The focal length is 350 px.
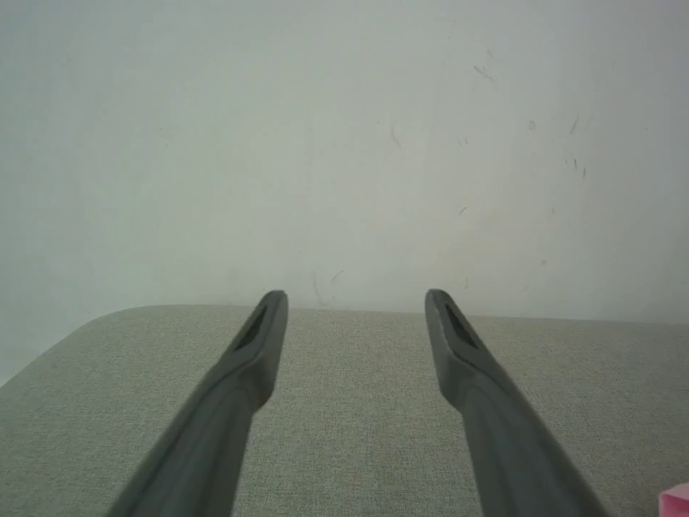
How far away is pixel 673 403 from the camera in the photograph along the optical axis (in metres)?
0.297

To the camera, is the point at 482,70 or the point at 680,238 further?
the point at 680,238

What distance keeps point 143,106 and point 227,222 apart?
0.670ft

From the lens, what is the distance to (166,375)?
1.153ft

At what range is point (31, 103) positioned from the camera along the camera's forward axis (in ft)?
1.733

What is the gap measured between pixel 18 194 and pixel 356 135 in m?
0.560

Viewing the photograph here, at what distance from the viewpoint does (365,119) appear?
505mm

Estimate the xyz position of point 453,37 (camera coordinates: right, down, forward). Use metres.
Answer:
(0.146, -0.297, 0.453)

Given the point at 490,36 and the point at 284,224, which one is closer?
the point at 490,36

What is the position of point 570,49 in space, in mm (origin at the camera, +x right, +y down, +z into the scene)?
(307, -286, 446)

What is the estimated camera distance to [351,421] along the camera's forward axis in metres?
0.287

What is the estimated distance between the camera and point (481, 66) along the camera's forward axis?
0.465m

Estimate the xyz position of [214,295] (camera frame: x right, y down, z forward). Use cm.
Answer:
(-23.0, 6.6, 64.5)

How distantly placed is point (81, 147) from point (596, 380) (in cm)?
74.5

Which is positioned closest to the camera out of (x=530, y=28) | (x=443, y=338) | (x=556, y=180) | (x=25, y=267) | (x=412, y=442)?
(x=443, y=338)

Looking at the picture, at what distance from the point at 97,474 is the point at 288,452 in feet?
0.437

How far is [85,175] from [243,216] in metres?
0.254

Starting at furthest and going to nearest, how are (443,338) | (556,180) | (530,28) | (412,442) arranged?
(556,180) > (530,28) > (412,442) > (443,338)

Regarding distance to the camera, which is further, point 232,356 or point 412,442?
point 412,442

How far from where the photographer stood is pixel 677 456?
0.246m

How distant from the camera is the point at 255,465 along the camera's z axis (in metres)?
0.256

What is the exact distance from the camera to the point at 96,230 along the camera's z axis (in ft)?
1.991

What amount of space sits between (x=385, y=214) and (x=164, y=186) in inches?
13.79
